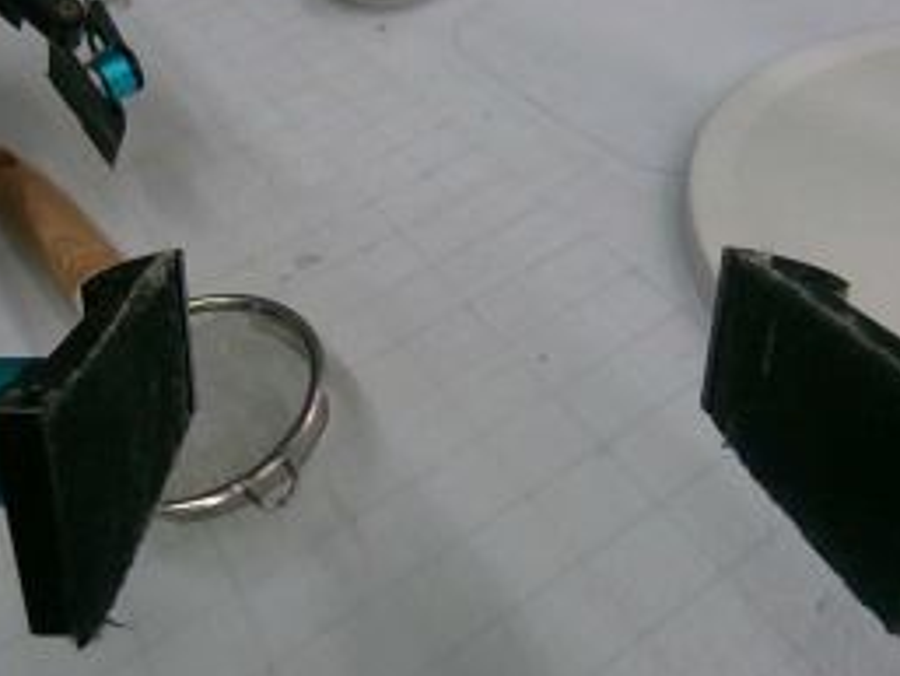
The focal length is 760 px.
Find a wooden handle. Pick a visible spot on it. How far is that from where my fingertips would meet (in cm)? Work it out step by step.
Where the fingertips would meet: at (432, 325), depth ≈ 11.2 cm
Wooden handle: at (47, 225), depth ≈ 24.4 cm
Ahead = object depth - fingertip depth = 24.4 - 11.2 = 13.2 cm
Right of the fingertips ≈ -11.3 cm
Down from the fingertips ≈ -2.2 cm
Total distance = √(ahead² + right² + down²) = √(13.2² + (-11.3)² + (-2.2)²) = 17.5 cm
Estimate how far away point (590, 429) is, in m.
0.196
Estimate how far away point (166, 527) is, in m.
0.194
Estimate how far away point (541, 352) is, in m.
0.214
